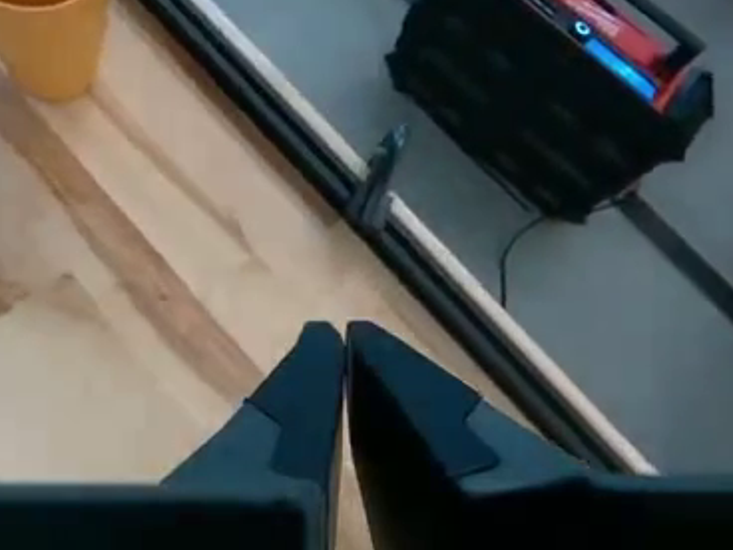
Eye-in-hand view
Any idea how far the spot at pixel 379,58 is from the spot at pixel 562,116? [inches] -> Roughly 17.6 in in a straight line.
Need depth of the spot at pixel 562,116 from the camera. [inches] -> 47.8 in or so.
Estimate depth: the spot at pixel 379,58. [inches] -> It's roughly 56.9 in from the lens.
camera to the spot at pixel 431,315 distance pls
[inches] -> It's roughly 16.4 in from the lens.
Not the pixel distance, the real one: how far is the spot at pixel 431,315 from the spot at pixel 236,46? [inches] -> I'd say 8.6 in.
If I'm looking through this camera, how far away is the spot at pixel 236,46? [inches] -> It's 16.5 in away.
need distance the spot at pixel 455,174 to the spot at pixel 596,58
[inches] -> Best guess: 15.4 in.
